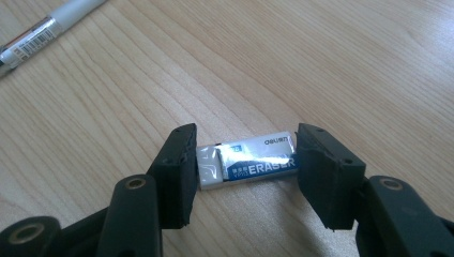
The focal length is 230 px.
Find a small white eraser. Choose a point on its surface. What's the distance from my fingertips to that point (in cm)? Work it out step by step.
Where the fingertips would meet: at (245, 141), depth ≈ 11.2 cm
Small white eraser: at (246, 163), depth ≈ 8.5 cm
Forward = object depth − fingertip depth = 8.5 − 11.2 = -2.7 cm
Right of the fingertips ≈ -0.1 cm
Down from the fingertips ≈ 0.6 cm
Distance = √(forward² + right² + down²) = √((-2.7)² + (-0.1)² + 0.6²) = 2.8 cm
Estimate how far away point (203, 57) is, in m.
0.140
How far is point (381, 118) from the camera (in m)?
0.121
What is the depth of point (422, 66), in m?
0.134
